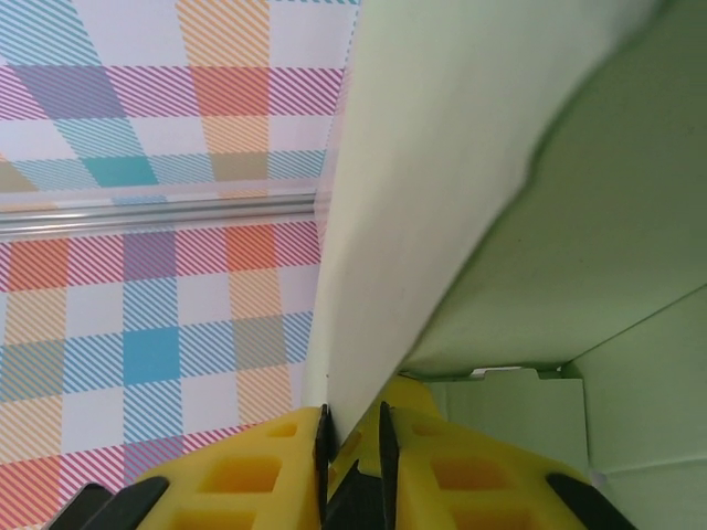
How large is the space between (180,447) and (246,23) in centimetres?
60.2

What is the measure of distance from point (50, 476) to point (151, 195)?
0.45 meters

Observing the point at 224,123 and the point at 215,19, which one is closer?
the point at 215,19

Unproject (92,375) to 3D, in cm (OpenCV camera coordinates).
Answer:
(-40.7, 17.4, 68.4)

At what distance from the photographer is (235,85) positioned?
51.6 cm

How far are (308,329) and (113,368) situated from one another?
1.054 ft

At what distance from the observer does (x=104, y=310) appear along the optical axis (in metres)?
0.72

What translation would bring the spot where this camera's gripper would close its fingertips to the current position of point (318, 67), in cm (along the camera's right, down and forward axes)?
(-3.6, -26.8, 41.3)

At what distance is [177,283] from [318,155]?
33.1 cm

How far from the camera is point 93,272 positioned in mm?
734

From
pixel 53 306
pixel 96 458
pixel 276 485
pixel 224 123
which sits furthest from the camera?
pixel 53 306

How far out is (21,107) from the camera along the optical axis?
1.638 ft

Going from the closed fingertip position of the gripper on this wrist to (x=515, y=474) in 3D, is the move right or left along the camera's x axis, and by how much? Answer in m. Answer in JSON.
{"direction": "right", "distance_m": 0.023}

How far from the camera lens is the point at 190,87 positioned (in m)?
0.51

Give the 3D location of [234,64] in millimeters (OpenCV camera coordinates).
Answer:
(-127, -226, 484)

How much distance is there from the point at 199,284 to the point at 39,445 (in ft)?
1.09

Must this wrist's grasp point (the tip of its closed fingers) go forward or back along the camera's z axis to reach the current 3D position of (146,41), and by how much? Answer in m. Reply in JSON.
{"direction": "forward", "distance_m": 0.344}

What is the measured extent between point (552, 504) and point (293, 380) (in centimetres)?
70.9

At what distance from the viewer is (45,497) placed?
623mm

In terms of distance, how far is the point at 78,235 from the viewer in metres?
0.75

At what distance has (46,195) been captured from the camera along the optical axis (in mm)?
686

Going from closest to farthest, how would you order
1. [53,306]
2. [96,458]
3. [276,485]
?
[276,485] < [96,458] < [53,306]

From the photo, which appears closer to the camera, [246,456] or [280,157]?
[246,456]

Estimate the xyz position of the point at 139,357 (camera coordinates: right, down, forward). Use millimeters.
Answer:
(-341, 148, 705)

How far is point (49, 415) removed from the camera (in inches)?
25.84

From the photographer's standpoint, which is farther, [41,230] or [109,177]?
[41,230]

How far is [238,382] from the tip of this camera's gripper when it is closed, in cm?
67.2
